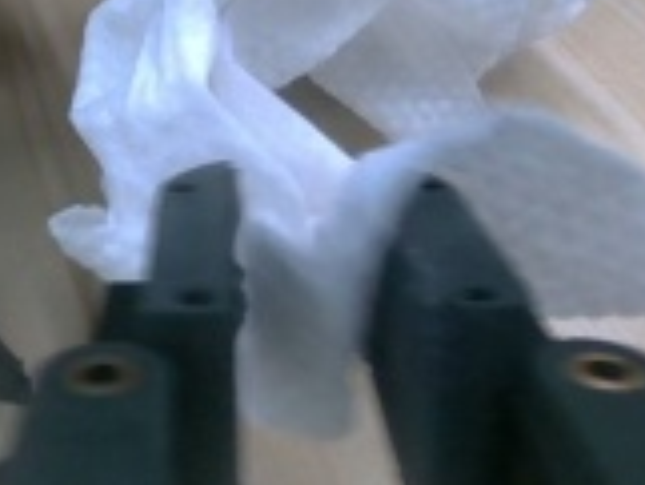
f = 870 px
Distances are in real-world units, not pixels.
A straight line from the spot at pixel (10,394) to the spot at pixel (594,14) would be 14.0 centimeters long.
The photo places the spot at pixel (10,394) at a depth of 14.4 centimeters.
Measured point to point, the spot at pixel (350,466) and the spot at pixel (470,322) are 7.6 centimeters apart.
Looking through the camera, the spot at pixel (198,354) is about 7.4 centimeters away.
